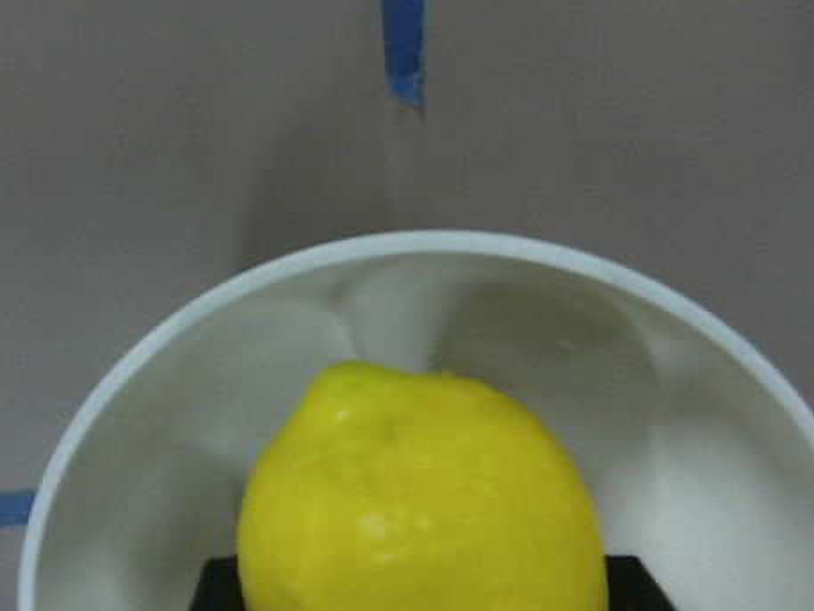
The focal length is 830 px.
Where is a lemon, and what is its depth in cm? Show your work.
Position in the image: (421, 565)
Opposite edges: (239, 543), (599, 543)
Size in the image = 599 - 239 = 360 px
Physical size: about 6.4 cm
Depth = focal length * physical size / size in the image = 830 * 6.4 / 360 = 14.8 cm
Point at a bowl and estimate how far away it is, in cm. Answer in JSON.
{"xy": [715, 474], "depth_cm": 17.3}
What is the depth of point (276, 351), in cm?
19.3
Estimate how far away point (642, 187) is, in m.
0.196
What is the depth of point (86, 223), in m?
0.209
